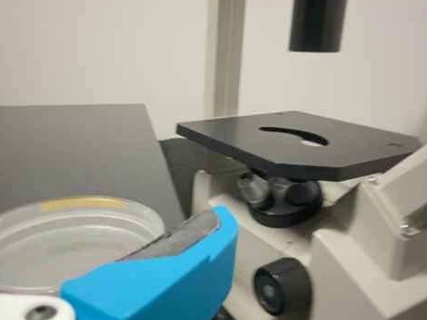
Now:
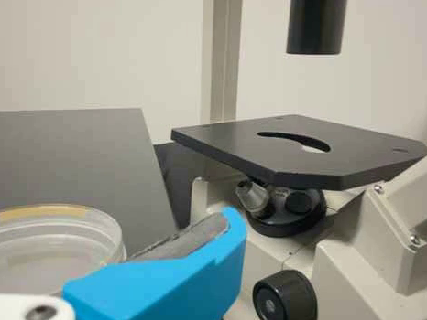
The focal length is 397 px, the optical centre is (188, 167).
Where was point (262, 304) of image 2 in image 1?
[261, 290]
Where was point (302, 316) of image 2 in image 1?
[300, 301]
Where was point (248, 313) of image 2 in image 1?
[248, 298]
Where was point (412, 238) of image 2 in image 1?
[404, 226]
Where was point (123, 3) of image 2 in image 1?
[127, 0]
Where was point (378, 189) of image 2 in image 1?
[373, 181]
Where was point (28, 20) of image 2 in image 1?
[34, 16]
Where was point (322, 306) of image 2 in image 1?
[318, 291]
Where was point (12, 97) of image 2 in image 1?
[18, 92]
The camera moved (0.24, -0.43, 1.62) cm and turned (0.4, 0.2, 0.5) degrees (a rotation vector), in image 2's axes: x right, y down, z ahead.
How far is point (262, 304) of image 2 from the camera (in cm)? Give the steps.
Match in image 1: (261, 290)
Lens distortion: small
With the camera's turn undone = (261, 290) rotated by (-0.4, -0.2, -0.5) degrees = (261, 292)
Disparity in y = 292 - 304 = -12 px
Pixels from centre = 292 - 167 = 125 px
Depth = (focal length · move down - pixels from centre · move ahead) / disparity = (397 · (-0.43) - 125 · 1.62) / (-12) = (-170.71 - 202.5) / (-12) = -373.21 / (-12) = 31.1 cm
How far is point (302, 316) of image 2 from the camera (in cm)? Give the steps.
Match in image 1: (300, 301)
Lens distortion: small
With the camera's turn undone = (300, 301) rotated by (-0.4, -0.2, -0.5) degrees = (300, 303)
Disparity in y = 303 - 316 = -13 px
Pixels from centre = 303 - 167 = 136 px
Depth = (focal length · move down - pixels from centre · move ahead) / disparity = (397 · (-0.43) - 136 · 1.62) / (-13) = (-170.71 - 220.32) / (-13) = -391.03 / (-13) = 30.1 cm
